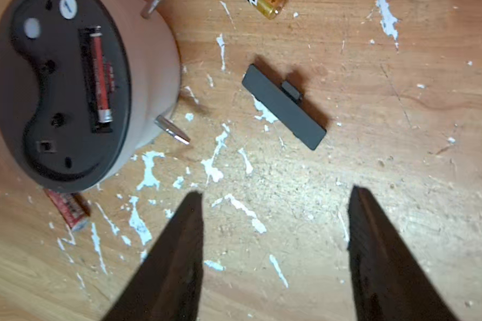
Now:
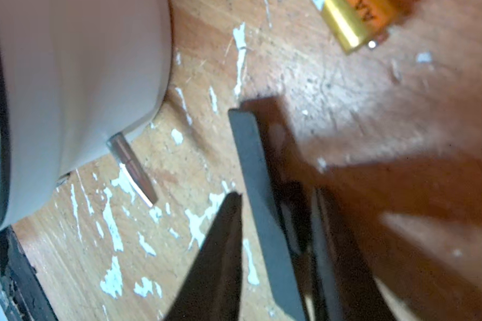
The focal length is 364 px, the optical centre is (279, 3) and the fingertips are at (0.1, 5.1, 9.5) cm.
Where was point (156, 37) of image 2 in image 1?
[174, 59]
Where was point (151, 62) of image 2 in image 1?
[173, 73]
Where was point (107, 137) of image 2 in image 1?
[155, 119]
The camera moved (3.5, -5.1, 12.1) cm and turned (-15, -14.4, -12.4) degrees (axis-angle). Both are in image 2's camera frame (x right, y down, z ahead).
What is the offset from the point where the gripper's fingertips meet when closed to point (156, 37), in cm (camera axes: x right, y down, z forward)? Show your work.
In image 1: (174, 59)
Lens distortion: small
Without the rotation = (174, 59) rotated by (15, 14.4, 12.4) degrees = (269, -50)
Disparity in x = 269 - 156 = 113 px
Pixels from centre = 269 - 279 = -10 px
Depth = (focal length · move right - pixels from centre · move ahead) / disparity = (364 · 3.5 - (-10) · 12.1) / 113 = (1274 - (-121)) / 113 = 1395 / 113 = 12.3 cm
Right of the camera ≈ -4.2 cm
Down from the camera ≈ 1.0 cm
Offset = (right, down, depth) - fingertips = (-4.2, 1.0, 12.3) - (0.1, 5.1, 9.5) = (-4.3, -4.1, 2.8) cm
Is that point where the fingertips would close? no
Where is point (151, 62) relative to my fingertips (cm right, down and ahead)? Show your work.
In image 1: (173, 73)
Lens distortion: small
Without the rotation = (173, 73) rotated by (15, 14.4, 12.4) degrees = (266, -37)
Disparity in x = 266 - 151 = 115 px
Pixels from centre = 266 - 279 = -13 px
Depth = (focal length · move right - pixels from centre · move ahead) / disparity = (364 · 3.5 - (-13) · 12.1) / 115 = (1274 - (-157.3)) / 115 = 1431.3 / 115 = 12.4 cm
Right of the camera = (x - centre x) · depth / focal length = (151 - 279) · 12.4 / 364 = -4.4 cm
Down from the camera = (y - centre y) · depth / focal length = (62 - 3) · 12.4 / 364 = 2.0 cm
Offset = (right, down, depth) - fingertips = (-4.4, 2.0, 12.4) - (0.1, 5.1, 9.5) = (-4.5, -3.1, 2.9) cm
Is that point where the fingertips would close? no
